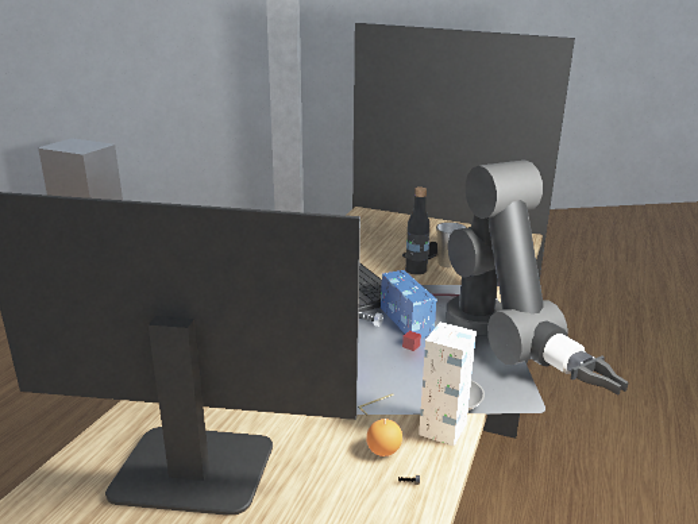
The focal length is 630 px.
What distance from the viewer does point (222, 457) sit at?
104.3 cm

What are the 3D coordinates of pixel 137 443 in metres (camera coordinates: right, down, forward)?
(-0.350, 0.302, 1.090)

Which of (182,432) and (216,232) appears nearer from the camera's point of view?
(216,232)

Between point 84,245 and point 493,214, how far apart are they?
740 mm

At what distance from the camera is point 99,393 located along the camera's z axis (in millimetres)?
989

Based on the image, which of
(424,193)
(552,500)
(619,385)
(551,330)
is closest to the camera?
(619,385)

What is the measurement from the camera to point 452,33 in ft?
5.997

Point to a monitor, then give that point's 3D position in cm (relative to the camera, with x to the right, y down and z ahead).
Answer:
[180, 326], at (-22.8, 8.8, 88.9)

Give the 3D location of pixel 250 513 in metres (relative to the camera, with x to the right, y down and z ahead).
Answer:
(-0.142, 0.369, 0.947)

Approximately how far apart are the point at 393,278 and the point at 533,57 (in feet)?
2.690

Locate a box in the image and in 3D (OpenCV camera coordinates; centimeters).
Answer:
(446,382), at (16.1, 19.8, 103.0)

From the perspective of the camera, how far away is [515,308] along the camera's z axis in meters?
1.226

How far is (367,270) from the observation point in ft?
5.466

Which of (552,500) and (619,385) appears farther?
(552,500)

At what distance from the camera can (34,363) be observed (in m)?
0.983

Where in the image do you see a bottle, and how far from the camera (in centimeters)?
(417, 235), 163.9 centimeters

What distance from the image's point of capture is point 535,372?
8.778 feet

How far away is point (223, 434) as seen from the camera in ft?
3.588

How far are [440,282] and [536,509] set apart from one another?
2.911ft

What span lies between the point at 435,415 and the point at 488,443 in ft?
4.322
